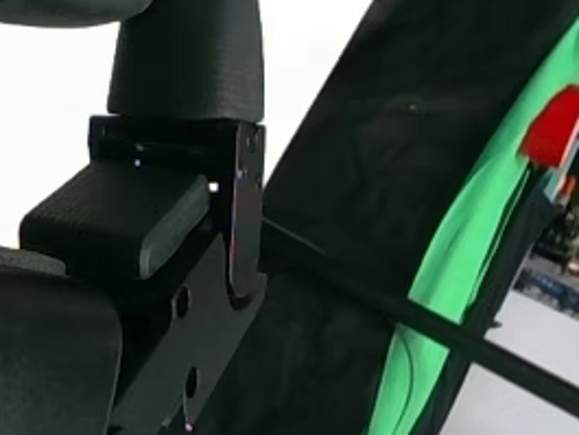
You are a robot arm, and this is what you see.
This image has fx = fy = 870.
Give the 3D distance separating pixel (418, 103) and pixel (455, 57). Give it in inches.
Answer: 2.5 inches
Between pixel (455, 57) and pixel (560, 320), how much farther out is the latter? Give it in inches.
Answer: 52.8 inches
Camera distance of pixel (444, 291)? Give it in inches.
Answer: 36.8 inches
Has pixel (499, 372) got more than 60 inches of space between it and the camera?
Answer: no
How far is it from pixel (311, 392) over to pixel (499, 372)? Give it in inches.
Answer: 7.0 inches
Say the depth of pixel (267, 353). Give it in inches.
Answer: 35.4 inches
distance camera pixel (311, 392)
Give it in inches.
Answer: 35.1 inches
I'd like the distance from the camera to pixel (418, 103). Give it in inches.
Answer: 36.2 inches
